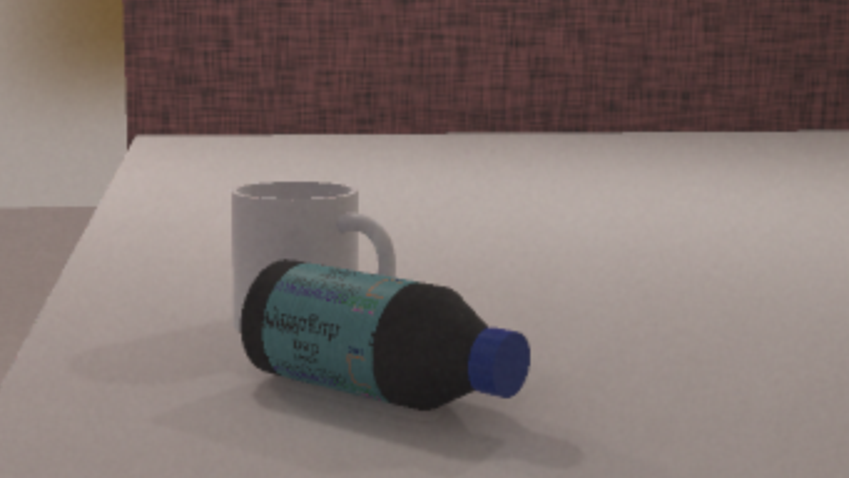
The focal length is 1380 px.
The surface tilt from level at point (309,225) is 90°.
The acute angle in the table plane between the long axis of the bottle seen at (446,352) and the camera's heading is 53°.
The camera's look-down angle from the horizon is 10°.
